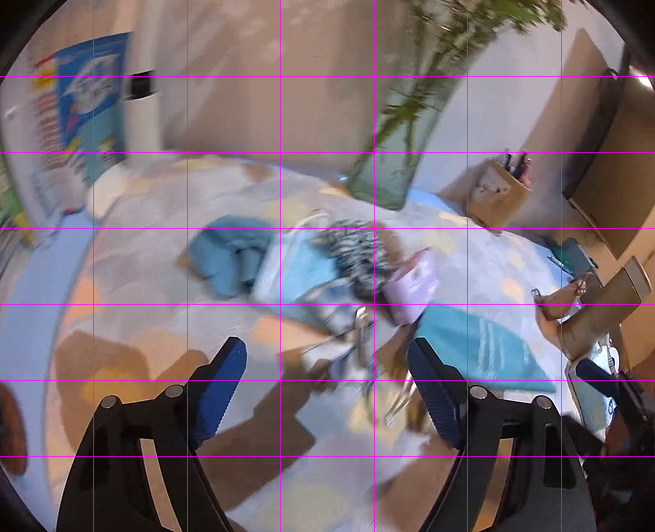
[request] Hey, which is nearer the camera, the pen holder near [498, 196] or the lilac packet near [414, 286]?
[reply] the lilac packet
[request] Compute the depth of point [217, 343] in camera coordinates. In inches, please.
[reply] approximately 6.1 inches
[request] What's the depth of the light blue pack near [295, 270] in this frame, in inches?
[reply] approximately 7.5 inches
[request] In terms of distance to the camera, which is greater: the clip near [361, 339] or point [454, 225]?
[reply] point [454, 225]
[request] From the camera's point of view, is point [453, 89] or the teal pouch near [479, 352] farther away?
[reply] point [453, 89]
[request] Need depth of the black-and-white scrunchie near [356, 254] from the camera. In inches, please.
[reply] approximately 7.9 inches
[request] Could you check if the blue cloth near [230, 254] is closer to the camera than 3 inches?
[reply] nope
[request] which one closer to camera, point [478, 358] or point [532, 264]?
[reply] point [478, 358]
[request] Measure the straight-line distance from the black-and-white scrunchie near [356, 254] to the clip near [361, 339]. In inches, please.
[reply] approximately 2.7 inches
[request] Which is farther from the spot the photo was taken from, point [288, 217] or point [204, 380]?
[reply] point [288, 217]
